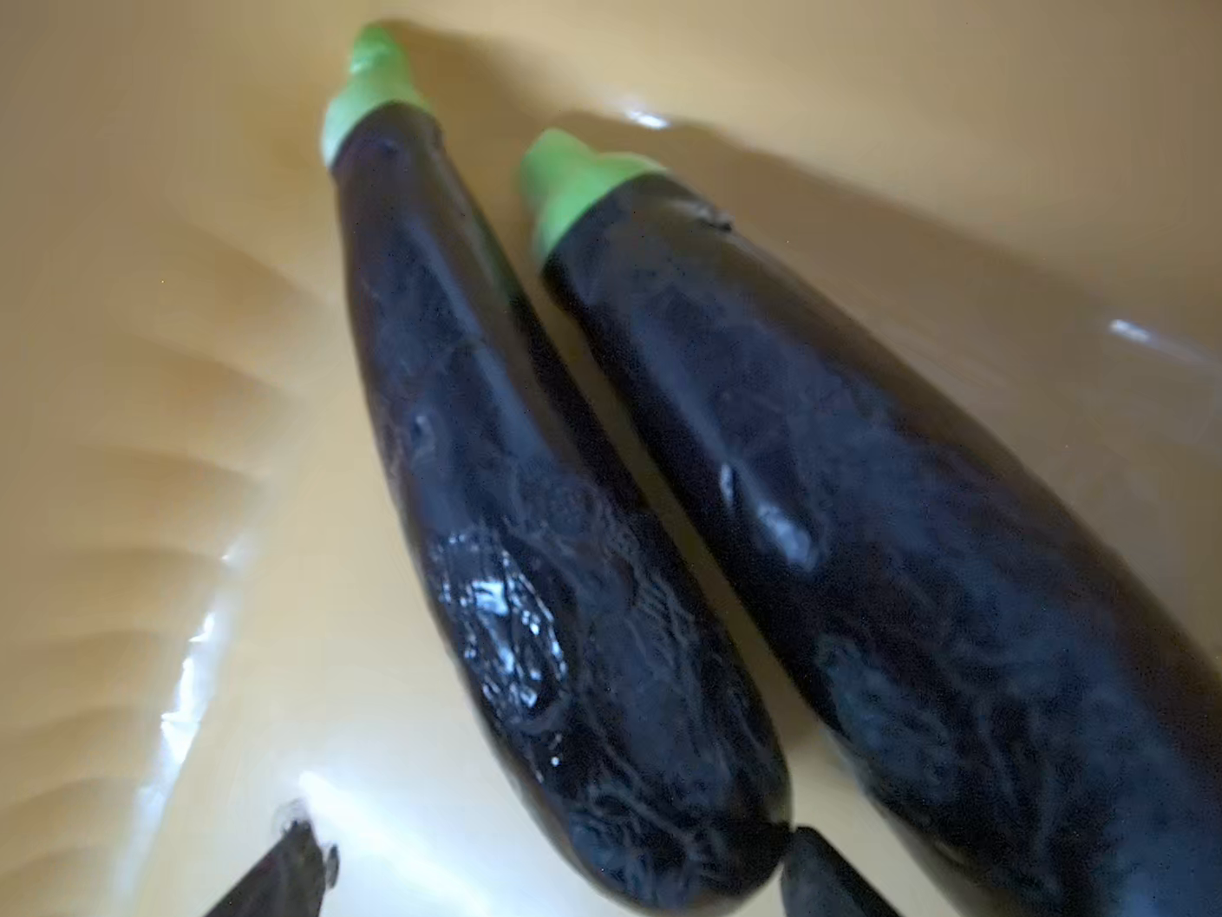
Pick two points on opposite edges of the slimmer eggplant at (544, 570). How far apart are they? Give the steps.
True span ≈ 11.7 cm
Endpoints: (335, 191), (730, 908)
Apparent span = sqrt((730 - 335)^2 + (908 - 191)^2) = 819 px
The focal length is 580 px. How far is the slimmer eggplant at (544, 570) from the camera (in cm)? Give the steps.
Depth = focal length * true span / apparent span = 580 * 11.7 / 819 = 8.3 cm
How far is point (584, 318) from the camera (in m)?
0.093
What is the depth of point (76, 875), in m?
0.157
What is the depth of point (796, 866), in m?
0.084
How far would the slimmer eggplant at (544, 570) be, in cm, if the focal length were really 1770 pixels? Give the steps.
Depth = focal length * true span / apparent span = 1770 * 11.7 / 819 = 25.3 cm
